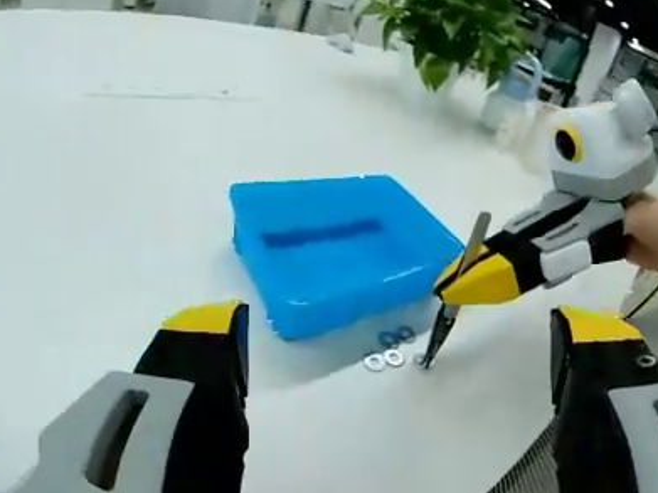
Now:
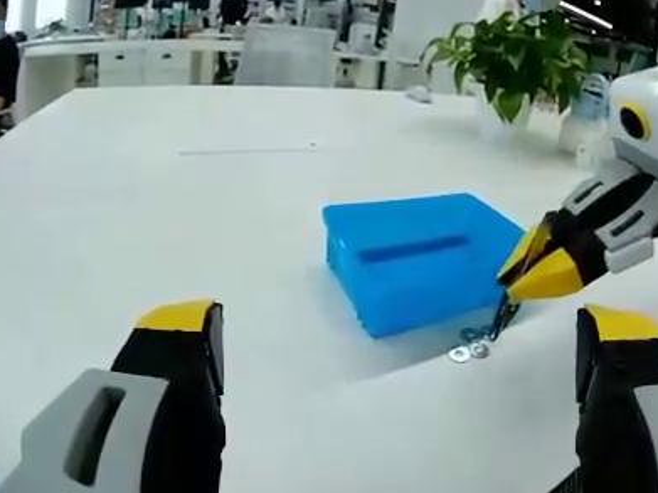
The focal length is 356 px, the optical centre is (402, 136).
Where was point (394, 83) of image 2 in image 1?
[317, 23]
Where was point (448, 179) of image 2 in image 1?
[365, 148]
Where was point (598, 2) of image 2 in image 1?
out of view
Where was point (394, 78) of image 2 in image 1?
[318, 18]
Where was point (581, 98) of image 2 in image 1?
[510, 74]
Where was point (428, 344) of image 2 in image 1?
[344, 348]
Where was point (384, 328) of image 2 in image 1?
[298, 331]
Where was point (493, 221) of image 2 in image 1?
[414, 211]
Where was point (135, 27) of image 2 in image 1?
out of view
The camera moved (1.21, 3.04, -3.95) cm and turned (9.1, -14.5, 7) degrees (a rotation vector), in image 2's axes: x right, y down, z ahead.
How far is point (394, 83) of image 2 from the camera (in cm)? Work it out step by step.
Match in image 1: (317, 23)
Lens distortion: too large to triangulate
Depth by eye ≈ 344.5 cm
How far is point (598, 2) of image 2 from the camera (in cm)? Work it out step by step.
Match in image 1: out of view, so can't triangulate
Depth by eye ≈ 426.8 cm
